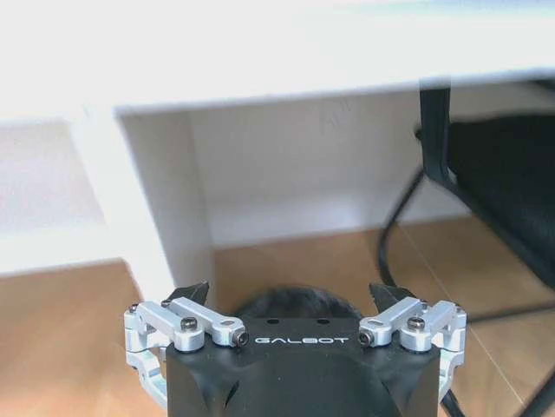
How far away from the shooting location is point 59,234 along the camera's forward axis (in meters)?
0.879

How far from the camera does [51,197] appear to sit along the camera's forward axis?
0.806 m

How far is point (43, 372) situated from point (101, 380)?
136 mm

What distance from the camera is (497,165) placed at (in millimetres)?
490

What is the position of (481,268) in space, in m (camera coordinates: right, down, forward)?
(0.554, 0.152, 0.895)

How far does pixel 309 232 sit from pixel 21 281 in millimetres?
804

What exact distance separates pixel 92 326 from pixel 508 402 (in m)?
0.902

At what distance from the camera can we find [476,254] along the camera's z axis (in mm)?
929

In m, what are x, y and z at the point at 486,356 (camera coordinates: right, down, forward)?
(0.453, 0.308, 0.715)

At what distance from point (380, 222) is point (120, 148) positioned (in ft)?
2.810

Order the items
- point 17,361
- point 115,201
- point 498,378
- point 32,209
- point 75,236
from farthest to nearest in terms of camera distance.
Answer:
point 75,236
point 32,209
point 17,361
point 498,378
point 115,201

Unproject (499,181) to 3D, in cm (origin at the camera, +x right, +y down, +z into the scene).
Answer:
(31.9, -4.3, 47.3)

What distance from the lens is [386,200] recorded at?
0.964 m

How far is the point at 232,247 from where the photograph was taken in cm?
98.5

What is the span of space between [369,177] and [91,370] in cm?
80.4

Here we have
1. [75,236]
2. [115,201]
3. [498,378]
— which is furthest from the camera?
[75,236]

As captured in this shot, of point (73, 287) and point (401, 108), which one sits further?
point (73, 287)

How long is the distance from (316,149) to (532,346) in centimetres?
65.3

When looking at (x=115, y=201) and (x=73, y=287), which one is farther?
(x=73, y=287)

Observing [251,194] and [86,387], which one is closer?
[86,387]

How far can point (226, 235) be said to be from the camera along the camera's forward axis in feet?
3.171

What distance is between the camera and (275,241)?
998mm

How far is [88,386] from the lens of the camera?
2.291 ft
